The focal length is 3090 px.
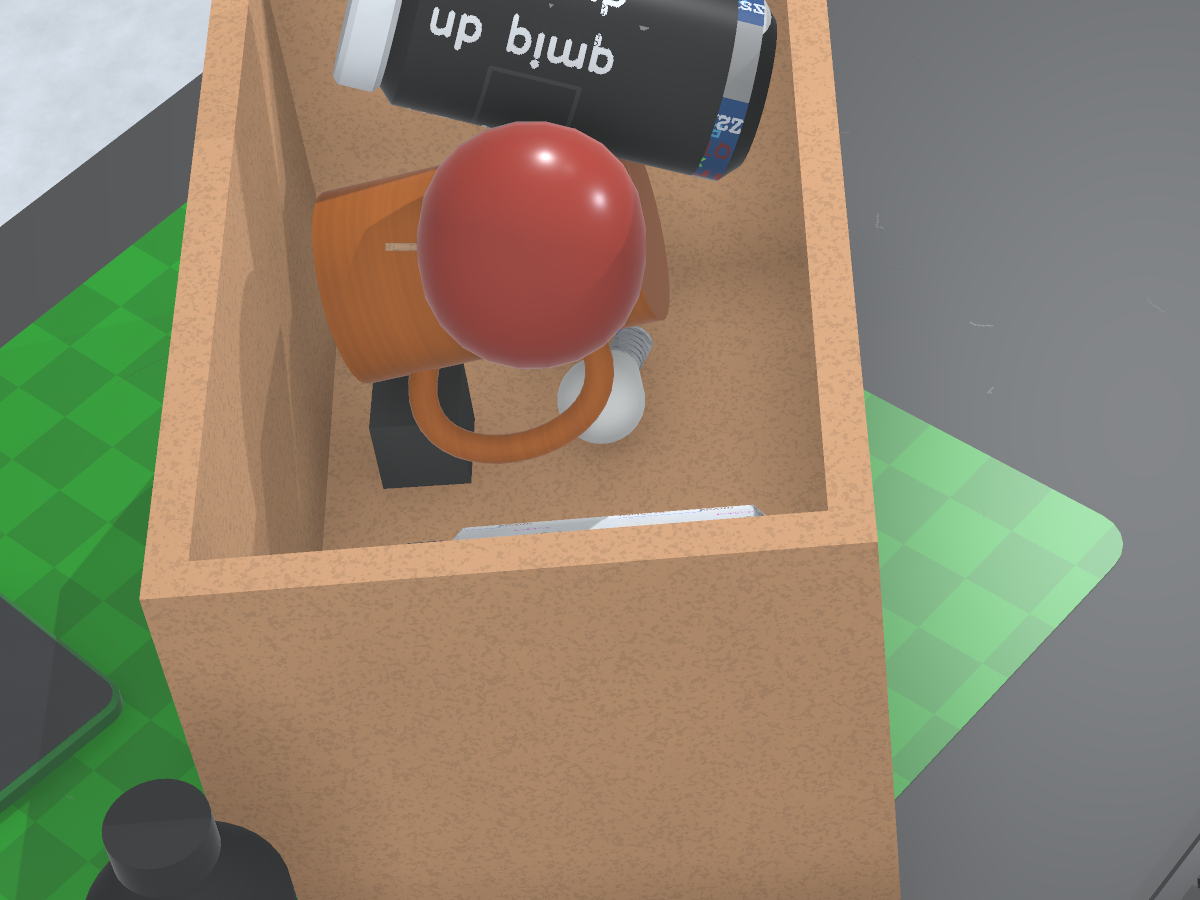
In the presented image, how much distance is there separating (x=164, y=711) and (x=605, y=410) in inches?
7.17

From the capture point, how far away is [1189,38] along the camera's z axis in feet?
3.953

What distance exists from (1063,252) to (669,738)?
329 millimetres

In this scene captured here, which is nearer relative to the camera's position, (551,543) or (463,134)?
(551,543)

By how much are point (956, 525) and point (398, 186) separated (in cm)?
22.1

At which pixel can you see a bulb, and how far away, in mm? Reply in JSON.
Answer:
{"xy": [623, 391], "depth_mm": 1067}

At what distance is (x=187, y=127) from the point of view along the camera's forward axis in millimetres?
1234

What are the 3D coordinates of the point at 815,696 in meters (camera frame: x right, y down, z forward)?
(0.061, 0.069, 0.870)

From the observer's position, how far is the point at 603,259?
0.938m

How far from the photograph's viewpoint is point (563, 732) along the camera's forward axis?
88.1cm

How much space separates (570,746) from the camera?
885 millimetres

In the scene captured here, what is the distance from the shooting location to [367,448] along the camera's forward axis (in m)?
1.098

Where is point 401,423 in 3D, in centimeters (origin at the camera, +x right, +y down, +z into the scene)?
(-6.8, -0.9, 106.1)

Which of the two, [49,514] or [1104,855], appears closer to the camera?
[1104,855]

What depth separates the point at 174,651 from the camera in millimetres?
852

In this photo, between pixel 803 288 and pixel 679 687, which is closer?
pixel 679 687

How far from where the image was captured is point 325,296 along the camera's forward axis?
3.359 feet

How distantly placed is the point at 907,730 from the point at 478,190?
0.223m
